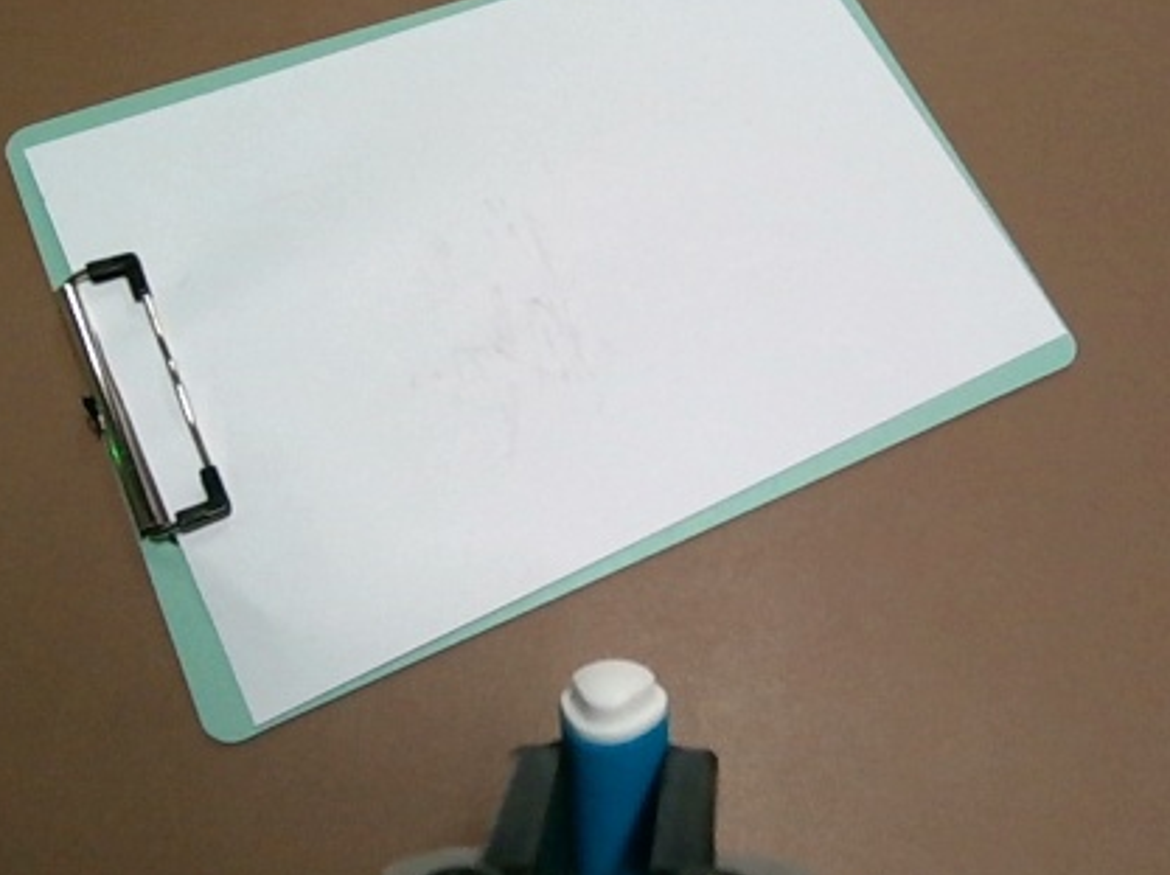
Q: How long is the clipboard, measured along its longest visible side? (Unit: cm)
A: 31.0 cm.
